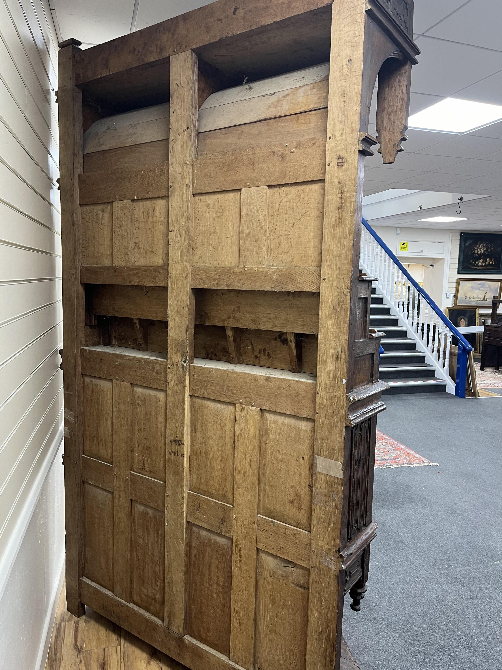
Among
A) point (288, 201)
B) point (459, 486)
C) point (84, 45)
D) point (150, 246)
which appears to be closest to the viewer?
point (288, 201)

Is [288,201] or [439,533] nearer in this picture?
[288,201]

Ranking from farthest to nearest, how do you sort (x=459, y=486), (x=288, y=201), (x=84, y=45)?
(x=459, y=486) > (x=84, y=45) > (x=288, y=201)

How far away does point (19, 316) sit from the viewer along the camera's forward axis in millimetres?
1706

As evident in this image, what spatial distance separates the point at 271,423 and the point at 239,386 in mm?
175

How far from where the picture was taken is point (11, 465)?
1595 millimetres

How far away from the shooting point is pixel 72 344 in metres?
2.13

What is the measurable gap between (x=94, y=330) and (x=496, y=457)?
416cm

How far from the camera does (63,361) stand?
217 cm

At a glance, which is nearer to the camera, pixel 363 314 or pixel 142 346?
pixel 363 314

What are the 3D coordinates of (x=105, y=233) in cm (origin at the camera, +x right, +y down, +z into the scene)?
(-62, -44, 203)

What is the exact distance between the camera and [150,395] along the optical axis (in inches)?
76.1

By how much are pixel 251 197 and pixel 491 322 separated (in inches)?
377

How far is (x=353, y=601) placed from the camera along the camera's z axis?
6.20ft

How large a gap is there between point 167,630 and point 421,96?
4141 millimetres

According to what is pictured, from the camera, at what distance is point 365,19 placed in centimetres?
137

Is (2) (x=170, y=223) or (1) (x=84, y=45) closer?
(2) (x=170, y=223)

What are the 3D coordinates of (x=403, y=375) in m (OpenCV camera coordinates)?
(2.37, 0.63, 7.34)

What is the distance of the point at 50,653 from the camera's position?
6.66ft

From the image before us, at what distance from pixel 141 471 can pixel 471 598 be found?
1.90 metres

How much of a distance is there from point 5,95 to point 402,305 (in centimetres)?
774

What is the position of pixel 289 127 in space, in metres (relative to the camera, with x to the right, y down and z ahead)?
(0.13, -0.68, 1.55)

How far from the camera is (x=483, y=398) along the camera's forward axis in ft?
23.3
